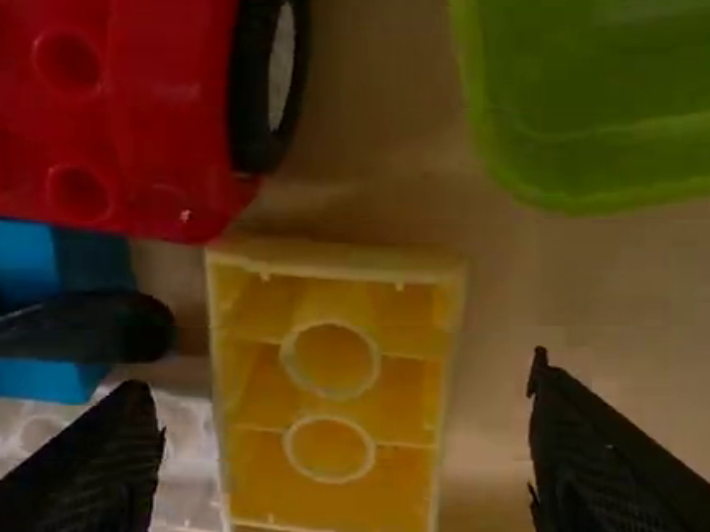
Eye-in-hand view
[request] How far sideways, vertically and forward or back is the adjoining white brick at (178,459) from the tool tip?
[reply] left by 1.1 inches, down by 0.8 inches, forward by 0.3 inches
